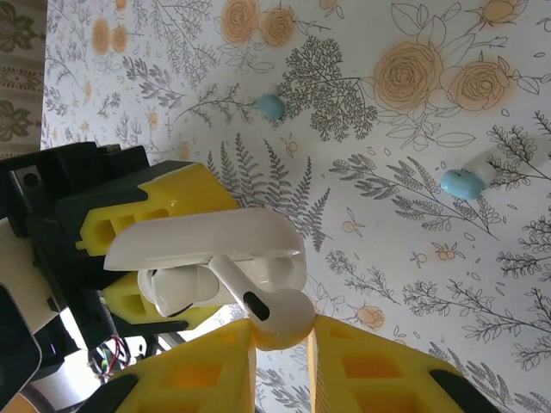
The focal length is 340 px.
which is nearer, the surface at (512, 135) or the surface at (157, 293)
the surface at (157, 293)

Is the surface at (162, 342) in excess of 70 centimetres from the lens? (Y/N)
N

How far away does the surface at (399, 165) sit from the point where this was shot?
21.4 centimetres

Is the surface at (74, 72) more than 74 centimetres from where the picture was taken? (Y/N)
N

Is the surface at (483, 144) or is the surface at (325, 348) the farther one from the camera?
the surface at (483, 144)

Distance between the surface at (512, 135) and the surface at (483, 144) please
1.4 centimetres

